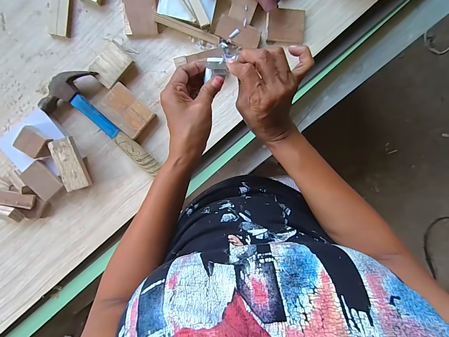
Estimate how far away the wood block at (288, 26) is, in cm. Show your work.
Edge pixels: (266, 26), (304, 26)
Actual span: about 6.6 cm
Span in the image = 304 - 266 = 38 px
Focal length: about 250 px
Distance from the camera = focal length * actual span / span in the image = 250 * 6.6 / 38 = 43.4 cm
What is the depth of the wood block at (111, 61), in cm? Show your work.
Edge pixels: (122, 48), (97, 79)
Actual span: about 6.9 cm
Span in the image = sqrt((122 - 97)^2 + (79 - 48)^2) = 40 px
Distance from the camera = focal length * actual span / span in the image = 250 * 6.9 / 40 = 43.1 cm
